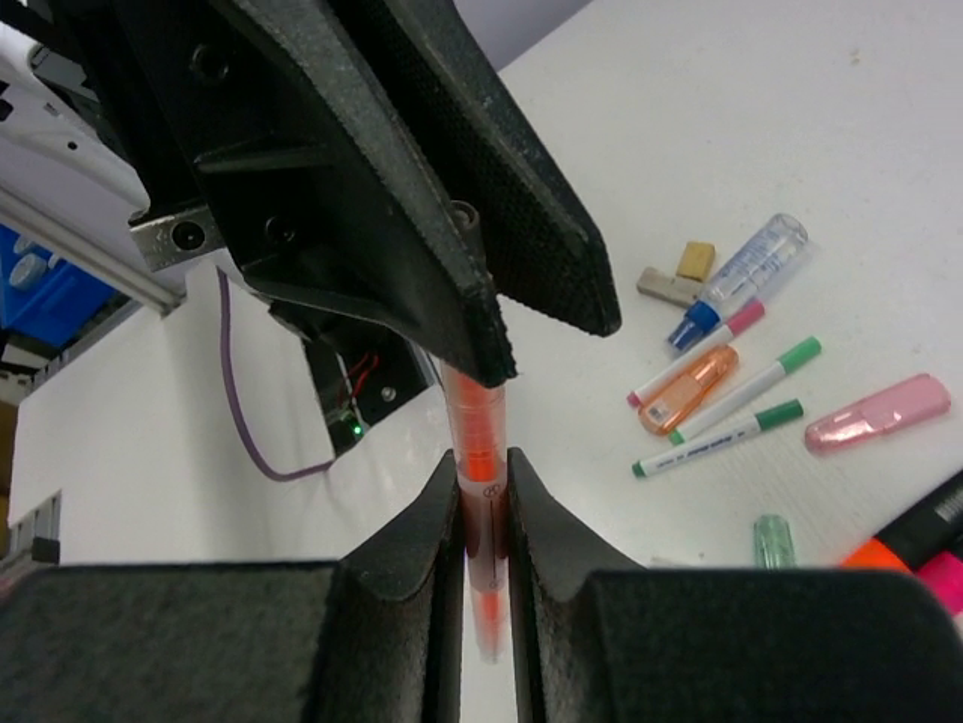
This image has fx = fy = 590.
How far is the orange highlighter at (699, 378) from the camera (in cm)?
43.2
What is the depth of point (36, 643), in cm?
3.1
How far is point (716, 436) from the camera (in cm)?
41.4
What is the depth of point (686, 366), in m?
0.45
